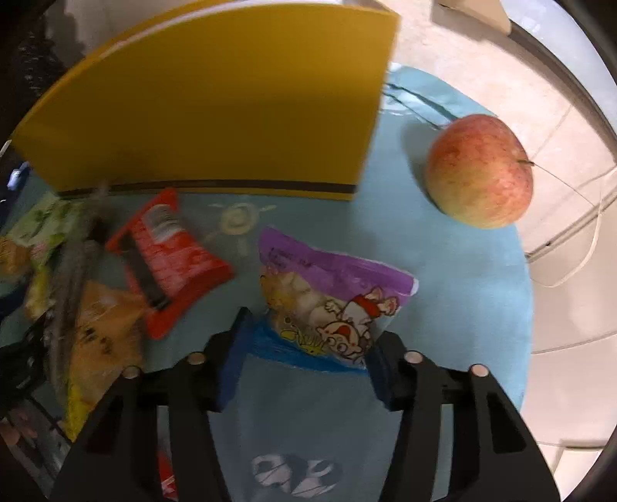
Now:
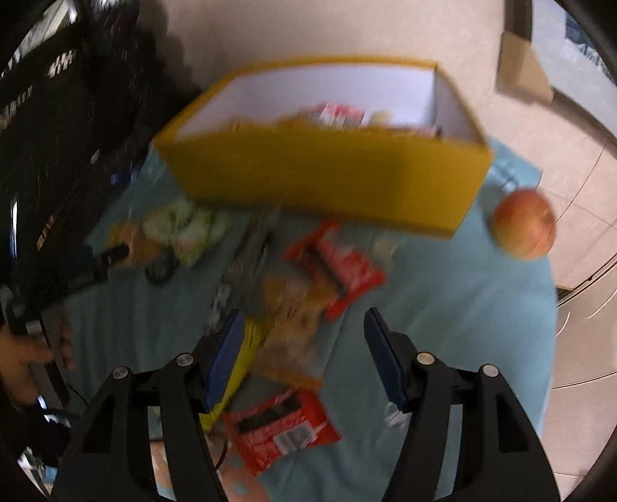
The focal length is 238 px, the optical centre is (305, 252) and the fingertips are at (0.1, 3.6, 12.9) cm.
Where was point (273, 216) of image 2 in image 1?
[98, 200]
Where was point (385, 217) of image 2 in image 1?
[245, 180]
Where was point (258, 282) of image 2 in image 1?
[79, 296]
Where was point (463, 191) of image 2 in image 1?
[358, 110]
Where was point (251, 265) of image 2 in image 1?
[67, 274]
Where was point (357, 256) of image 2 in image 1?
[183, 241]
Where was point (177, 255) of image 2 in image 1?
[33, 262]
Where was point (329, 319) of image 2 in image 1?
[153, 337]
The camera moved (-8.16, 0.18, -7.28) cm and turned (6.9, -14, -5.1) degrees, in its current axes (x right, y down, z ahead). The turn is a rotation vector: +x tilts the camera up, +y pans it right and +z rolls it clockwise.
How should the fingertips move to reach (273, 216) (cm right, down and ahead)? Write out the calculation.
Same point in image 1: (98, 200)
Lens distortion: too large to triangulate
Estimated depth ≈ 24.4 cm
Right of the camera = (x - centre x) * depth / focal length = (273 - 305) * 24.4 / 238 = -3.3 cm
Down from the camera = (y - centre y) * depth / focal length = (216 - 252) * 24.4 / 238 = -3.7 cm
Offset = (right, down, depth) - fingertips = (-3.3, -3.7, 24.4) - (0.1, 3.6, 12.9) = (-3.4, -7.3, 11.5) cm
Between the fingers? no
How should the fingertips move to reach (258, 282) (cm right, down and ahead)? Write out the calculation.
Same point in image 1: (79, 296)
Lens distortion: too large to triangulate
Estimated depth ≈ 21.7 cm
Right of the camera = (x - centre x) * depth / focal length = (258 - 305) * 21.7 / 238 = -4.3 cm
Down from the camera = (y - centre y) * depth / focal length = (282 - 252) * 21.7 / 238 = 2.7 cm
Offset = (right, down, depth) - fingertips = (-4.3, 2.7, 21.7) - (0.1, 3.6, 12.9) = (-4.4, -0.9, 8.8) cm
Between the fingers? no
